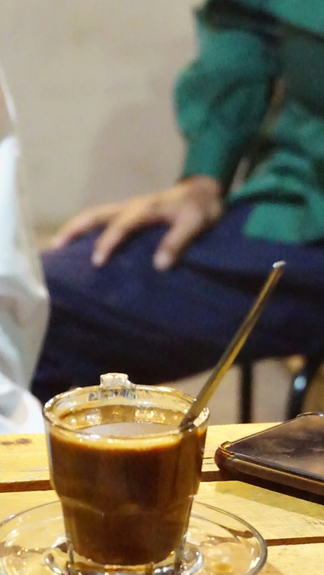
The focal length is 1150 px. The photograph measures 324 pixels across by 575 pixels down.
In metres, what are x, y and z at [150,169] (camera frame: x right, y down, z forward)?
(-0.03, -0.25, 2.47)

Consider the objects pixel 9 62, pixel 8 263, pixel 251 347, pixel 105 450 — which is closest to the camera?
pixel 105 450

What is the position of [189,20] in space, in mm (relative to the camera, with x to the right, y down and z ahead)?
(58, -560, 2424)

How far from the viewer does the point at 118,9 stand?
240 cm

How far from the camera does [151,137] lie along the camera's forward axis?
2.46 metres

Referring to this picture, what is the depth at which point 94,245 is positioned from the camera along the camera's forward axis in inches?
74.9

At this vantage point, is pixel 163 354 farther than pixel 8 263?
Yes

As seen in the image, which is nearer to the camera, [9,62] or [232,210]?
[232,210]

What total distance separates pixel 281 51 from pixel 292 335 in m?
0.52

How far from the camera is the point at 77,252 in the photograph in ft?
6.21

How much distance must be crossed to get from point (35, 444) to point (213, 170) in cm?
125

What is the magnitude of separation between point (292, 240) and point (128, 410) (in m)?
1.26

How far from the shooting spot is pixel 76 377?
1.84 meters

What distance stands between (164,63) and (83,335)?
83 centimetres

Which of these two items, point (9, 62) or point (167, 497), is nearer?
point (167, 497)

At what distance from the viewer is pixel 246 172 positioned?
2.07 meters

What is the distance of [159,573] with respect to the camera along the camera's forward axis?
2.05 ft

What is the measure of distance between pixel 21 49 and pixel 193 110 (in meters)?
0.51

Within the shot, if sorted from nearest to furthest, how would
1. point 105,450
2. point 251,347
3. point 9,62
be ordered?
point 105,450, point 251,347, point 9,62

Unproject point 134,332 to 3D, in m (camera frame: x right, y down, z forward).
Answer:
(-0.05, 0.07, 1.86)

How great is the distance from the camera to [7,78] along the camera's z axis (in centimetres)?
241

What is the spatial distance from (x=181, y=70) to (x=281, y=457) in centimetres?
161

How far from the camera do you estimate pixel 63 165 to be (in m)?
2.47
